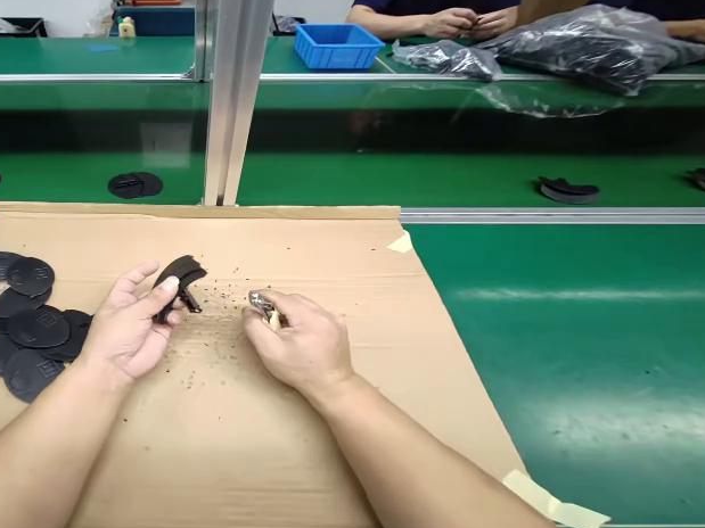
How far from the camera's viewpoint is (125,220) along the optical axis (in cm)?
40.7

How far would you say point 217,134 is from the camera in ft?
1.110

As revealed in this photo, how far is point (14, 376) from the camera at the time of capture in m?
0.244

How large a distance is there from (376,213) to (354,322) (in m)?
0.199

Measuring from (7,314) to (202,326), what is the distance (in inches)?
8.45

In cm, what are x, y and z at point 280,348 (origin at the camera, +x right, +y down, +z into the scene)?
(-5.6, 9.3, 30.8)

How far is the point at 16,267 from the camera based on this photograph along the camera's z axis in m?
0.307

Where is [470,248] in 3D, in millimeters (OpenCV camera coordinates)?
(137, -28, 580)

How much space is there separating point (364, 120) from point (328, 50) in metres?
0.801

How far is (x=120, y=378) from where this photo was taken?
0.243 meters

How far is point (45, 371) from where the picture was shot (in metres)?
0.262

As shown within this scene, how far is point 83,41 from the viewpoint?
178.9 cm

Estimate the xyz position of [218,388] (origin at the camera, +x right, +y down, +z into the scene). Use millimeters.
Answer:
(-119, 158, 331)

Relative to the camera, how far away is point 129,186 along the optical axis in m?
0.460

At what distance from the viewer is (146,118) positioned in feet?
4.202
